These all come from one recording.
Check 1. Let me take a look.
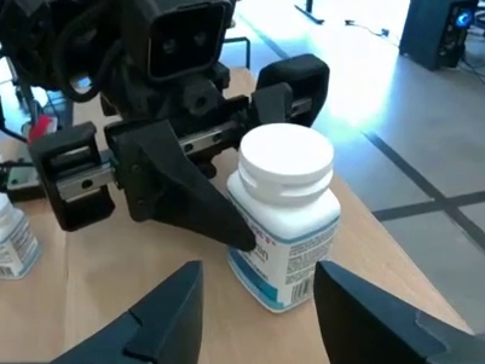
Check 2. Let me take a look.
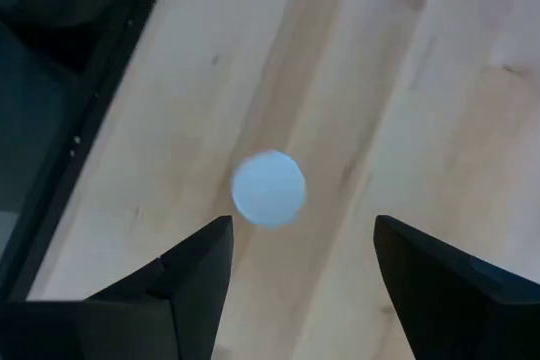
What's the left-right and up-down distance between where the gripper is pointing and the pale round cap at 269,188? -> left 0.6 in, up 0.5 in
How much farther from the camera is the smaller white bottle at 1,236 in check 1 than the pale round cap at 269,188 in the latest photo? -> 10.3 in
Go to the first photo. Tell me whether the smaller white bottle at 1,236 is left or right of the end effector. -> left
